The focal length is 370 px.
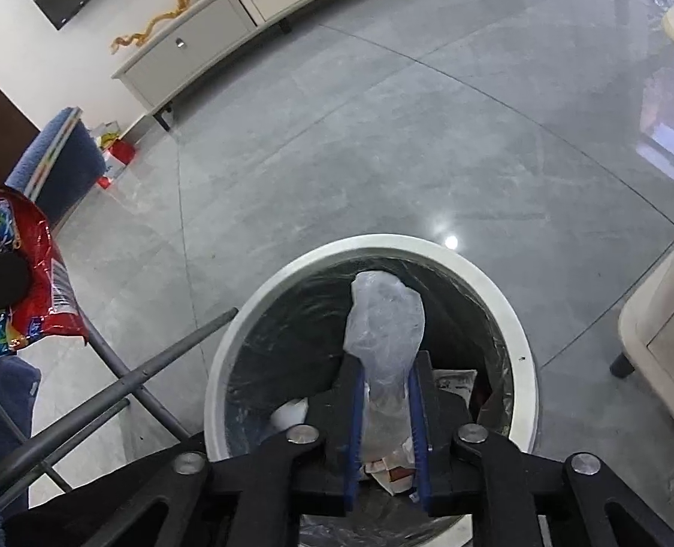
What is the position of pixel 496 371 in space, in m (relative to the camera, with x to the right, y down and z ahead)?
(0.104, 0.065, 0.221)

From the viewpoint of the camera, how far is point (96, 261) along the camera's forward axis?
1.24 m

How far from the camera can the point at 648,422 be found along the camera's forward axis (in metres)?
0.29

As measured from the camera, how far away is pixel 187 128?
1392mm

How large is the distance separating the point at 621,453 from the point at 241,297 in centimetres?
67.6

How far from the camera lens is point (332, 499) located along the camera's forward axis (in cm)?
6.5

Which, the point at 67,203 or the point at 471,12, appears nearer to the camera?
the point at 67,203

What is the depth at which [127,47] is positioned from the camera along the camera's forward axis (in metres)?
1.32

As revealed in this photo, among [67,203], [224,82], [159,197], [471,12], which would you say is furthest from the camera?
[224,82]

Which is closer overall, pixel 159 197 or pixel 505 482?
pixel 505 482

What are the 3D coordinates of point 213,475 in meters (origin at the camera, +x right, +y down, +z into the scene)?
(-0.028, 0.043, 0.068)

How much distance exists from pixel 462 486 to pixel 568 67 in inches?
35.59

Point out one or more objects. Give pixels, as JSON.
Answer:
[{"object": "crumpled clear plastic bag", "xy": [384, 321]}]

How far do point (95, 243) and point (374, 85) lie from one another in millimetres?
1270

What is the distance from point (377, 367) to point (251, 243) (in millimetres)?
697

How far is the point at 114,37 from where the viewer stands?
4.279 ft

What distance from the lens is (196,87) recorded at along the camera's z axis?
62.93 inches

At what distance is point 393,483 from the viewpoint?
0.30m
